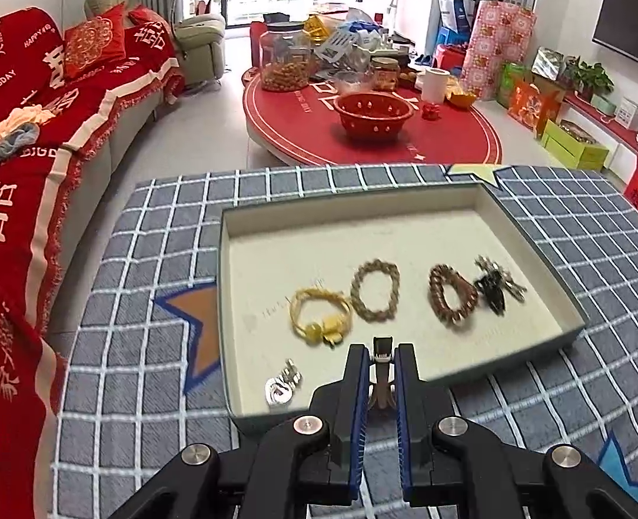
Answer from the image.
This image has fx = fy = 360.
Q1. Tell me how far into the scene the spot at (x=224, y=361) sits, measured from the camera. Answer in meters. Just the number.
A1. 0.236

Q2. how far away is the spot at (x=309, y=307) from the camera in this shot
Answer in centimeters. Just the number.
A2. 30.3

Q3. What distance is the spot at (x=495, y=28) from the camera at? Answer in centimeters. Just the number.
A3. 192.4

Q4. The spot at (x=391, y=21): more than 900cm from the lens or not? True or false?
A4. False.

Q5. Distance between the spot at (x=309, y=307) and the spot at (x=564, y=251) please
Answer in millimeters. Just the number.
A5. 302

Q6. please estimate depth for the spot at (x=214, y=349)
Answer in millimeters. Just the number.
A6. 280

